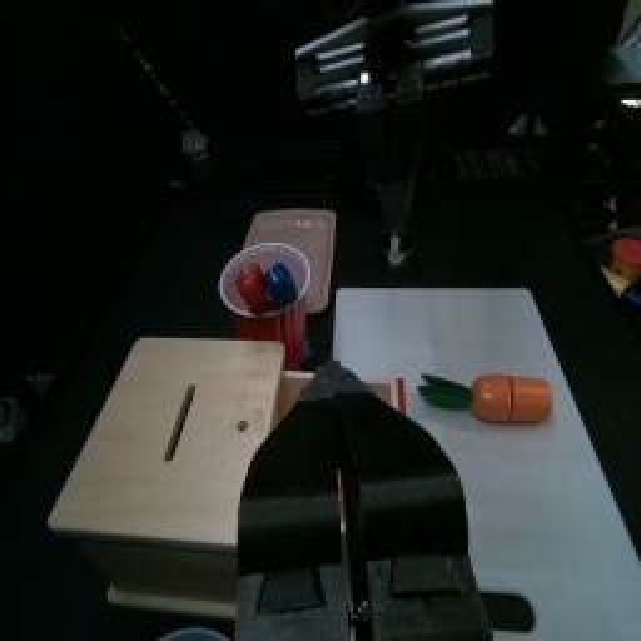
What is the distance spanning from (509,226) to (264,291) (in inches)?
16.85

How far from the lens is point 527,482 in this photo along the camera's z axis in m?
0.36

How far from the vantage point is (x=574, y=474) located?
0.36m

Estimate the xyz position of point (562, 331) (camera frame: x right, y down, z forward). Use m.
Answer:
(0.284, 0.007, 0.461)

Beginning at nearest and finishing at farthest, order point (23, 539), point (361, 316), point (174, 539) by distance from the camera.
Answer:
point (174, 539), point (23, 539), point (361, 316)

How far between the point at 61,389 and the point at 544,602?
0.54 m

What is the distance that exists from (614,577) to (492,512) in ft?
0.30

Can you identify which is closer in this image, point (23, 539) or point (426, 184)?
point (23, 539)

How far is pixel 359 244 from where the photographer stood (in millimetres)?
603

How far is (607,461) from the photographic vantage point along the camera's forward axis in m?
0.36

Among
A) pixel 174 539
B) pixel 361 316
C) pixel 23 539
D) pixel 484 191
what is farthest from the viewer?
pixel 484 191

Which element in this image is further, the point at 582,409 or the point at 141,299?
the point at 141,299

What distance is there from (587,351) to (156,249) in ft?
2.09

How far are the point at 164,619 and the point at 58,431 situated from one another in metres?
0.24

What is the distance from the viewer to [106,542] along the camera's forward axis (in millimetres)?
266

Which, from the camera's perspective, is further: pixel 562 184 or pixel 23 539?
pixel 562 184

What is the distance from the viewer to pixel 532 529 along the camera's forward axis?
13.05 inches

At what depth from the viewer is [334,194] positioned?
0.70 metres

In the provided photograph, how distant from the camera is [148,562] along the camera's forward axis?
0.925 feet

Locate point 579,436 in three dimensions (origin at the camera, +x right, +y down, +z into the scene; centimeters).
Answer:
(25.1, 8.3, 37.8)

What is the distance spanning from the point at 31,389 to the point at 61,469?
3.69 inches

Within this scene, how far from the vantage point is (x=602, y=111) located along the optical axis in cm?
73.9

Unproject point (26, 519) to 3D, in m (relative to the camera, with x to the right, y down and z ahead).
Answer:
(-0.293, 0.146, 0.386)
